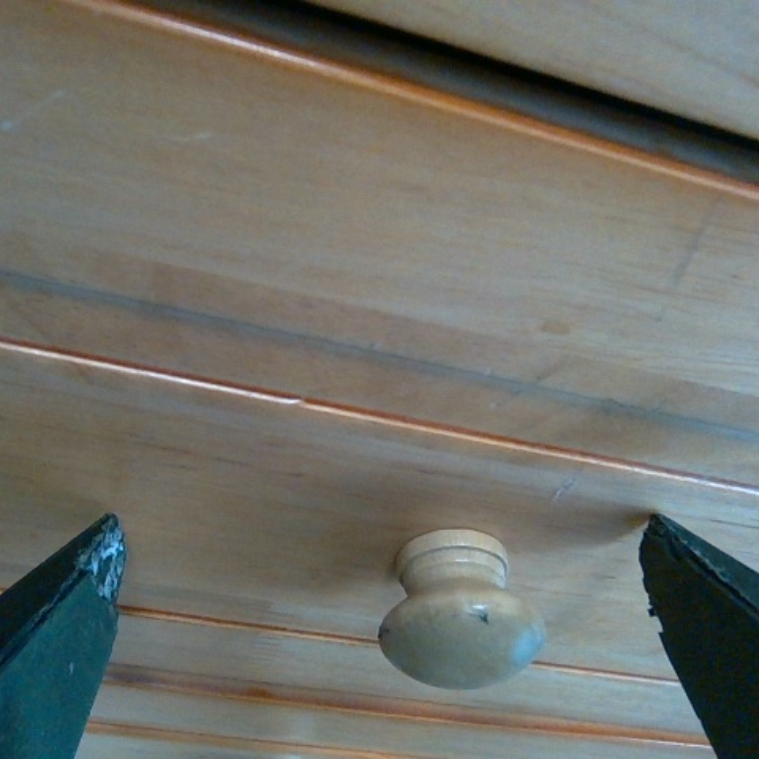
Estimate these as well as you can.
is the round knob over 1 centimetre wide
Yes.

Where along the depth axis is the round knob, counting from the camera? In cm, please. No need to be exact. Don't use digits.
Nine centimetres.

